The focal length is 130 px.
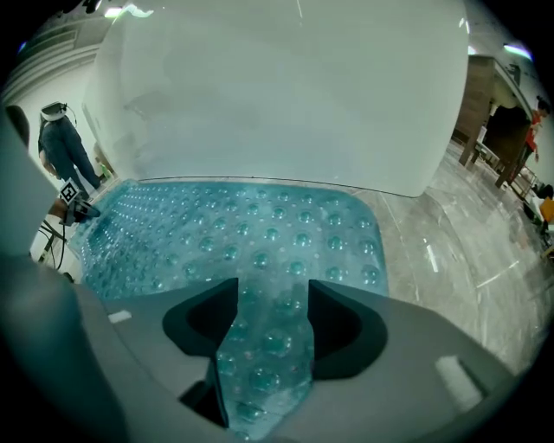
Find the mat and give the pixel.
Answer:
[260,345]

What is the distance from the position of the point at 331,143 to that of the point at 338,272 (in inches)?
7.90

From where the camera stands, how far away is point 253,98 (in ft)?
0.557

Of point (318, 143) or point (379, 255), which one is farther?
point (318, 143)

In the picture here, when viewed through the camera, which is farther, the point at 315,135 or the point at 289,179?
the point at 289,179

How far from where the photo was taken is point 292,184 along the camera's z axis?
0.871 ft

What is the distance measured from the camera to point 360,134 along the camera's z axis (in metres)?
0.171

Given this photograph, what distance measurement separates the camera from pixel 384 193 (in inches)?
8.65

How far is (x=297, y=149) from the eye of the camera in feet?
0.716

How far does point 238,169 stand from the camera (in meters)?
0.281

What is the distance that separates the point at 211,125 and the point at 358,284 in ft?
1.182

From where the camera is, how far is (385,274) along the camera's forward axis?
128 millimetres

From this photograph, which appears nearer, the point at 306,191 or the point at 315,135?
the point at 315,135

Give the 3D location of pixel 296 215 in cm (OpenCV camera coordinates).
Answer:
(3.4, -0.4, 20.4)

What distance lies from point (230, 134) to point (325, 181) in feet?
0.688

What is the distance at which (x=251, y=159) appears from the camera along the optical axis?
256mm

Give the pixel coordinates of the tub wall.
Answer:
(278,86)

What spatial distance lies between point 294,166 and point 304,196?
6.6 cm

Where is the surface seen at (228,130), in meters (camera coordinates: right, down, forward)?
(-0.091, -0.170, 0.220)
